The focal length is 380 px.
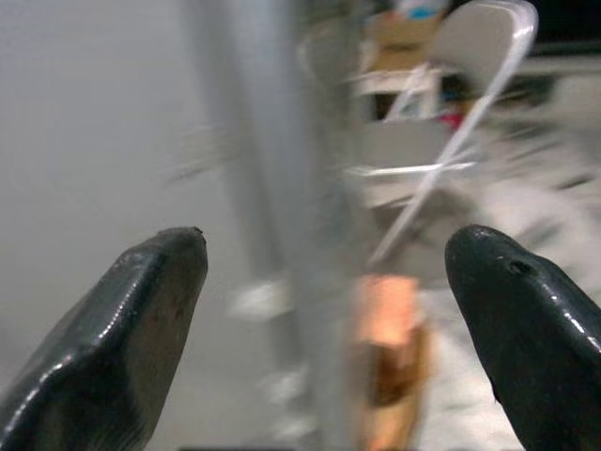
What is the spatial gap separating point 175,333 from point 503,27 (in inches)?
42.98

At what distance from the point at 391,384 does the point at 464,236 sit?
91.4 cm

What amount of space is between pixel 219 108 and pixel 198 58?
0.094ft

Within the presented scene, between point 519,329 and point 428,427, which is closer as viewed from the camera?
point 519,329

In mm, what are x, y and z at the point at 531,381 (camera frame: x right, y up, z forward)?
(42, -29, 68)

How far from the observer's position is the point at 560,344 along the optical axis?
61mm

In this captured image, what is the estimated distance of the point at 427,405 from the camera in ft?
2.90

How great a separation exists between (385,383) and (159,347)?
942 millimetres

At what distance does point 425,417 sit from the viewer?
0.86 metres

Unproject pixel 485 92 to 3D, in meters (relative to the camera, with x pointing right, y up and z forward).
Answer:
(0.439, 0.316, 0.906)

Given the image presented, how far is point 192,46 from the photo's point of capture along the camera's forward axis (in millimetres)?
202

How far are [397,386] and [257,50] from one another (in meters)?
0.88

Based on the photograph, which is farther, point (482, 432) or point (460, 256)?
point (482, 432)

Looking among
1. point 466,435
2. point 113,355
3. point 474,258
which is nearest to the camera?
point 113,355

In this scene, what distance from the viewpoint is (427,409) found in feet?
2.88

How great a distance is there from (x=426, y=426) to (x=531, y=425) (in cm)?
92.0

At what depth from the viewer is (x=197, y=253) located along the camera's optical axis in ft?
0.31

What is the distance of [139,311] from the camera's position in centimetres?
6.4

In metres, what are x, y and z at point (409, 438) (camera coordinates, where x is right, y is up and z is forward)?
(0.229, -0.457, 0.802)

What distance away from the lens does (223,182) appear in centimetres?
25.3

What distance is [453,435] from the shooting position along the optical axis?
2.724 ft

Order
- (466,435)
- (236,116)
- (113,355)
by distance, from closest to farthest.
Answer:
(113,355), (236,116), (466,435)
